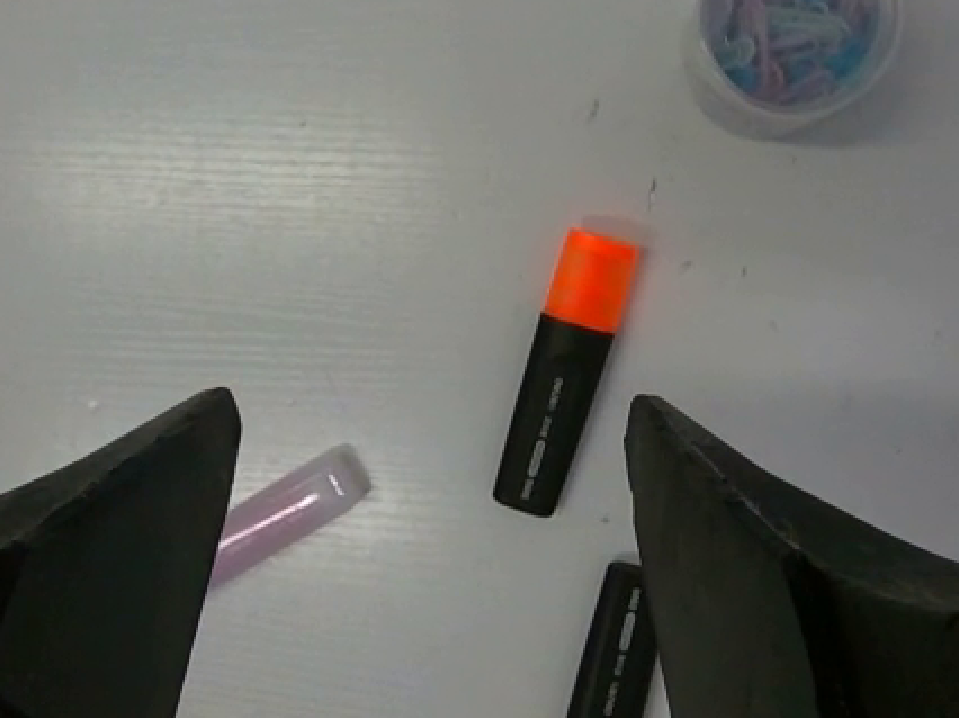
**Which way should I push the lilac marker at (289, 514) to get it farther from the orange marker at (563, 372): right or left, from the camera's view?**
Left.

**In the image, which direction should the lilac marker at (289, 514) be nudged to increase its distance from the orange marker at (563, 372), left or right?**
Left.

